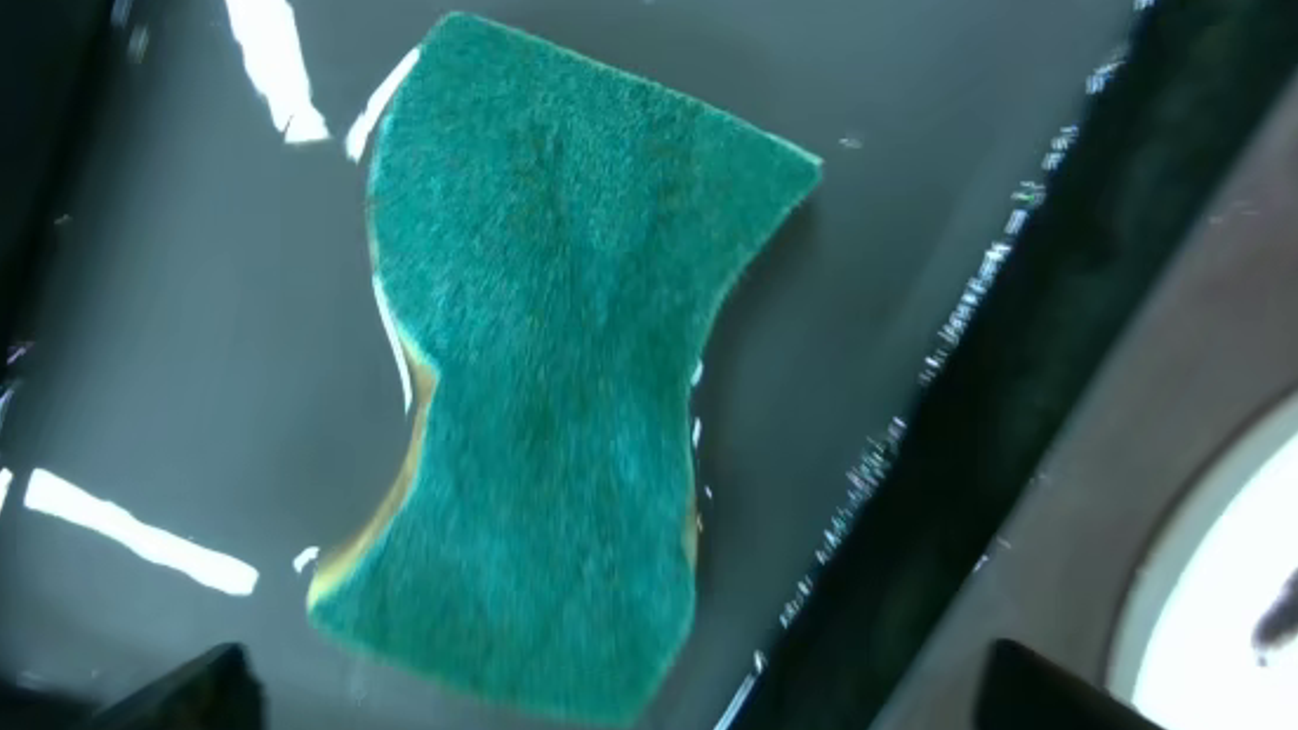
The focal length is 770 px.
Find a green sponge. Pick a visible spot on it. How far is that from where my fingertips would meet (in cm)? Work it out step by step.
Where the fingertips would meet: pixel (612, 683), depth ≈ 9.5 cm
Green sponge: pixel (580, 198), depth ≈ 12.3 cm
Forward = object depth - fingertip depth = 12.3 - 9.5 = 2.8 cm
Right of the fingertips ≈ -0.5 cm
Down from the fingertips ≈ -6.8 cm
Straight-line distance = sqrt(forward^2 + right^2 + down^2) = sqrt(2.8^2 + (-0.5)^2 + (-6.8)^2) = 7.4 cm
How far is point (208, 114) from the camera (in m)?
0.139
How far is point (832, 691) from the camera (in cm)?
16.1
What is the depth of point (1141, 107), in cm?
14.3
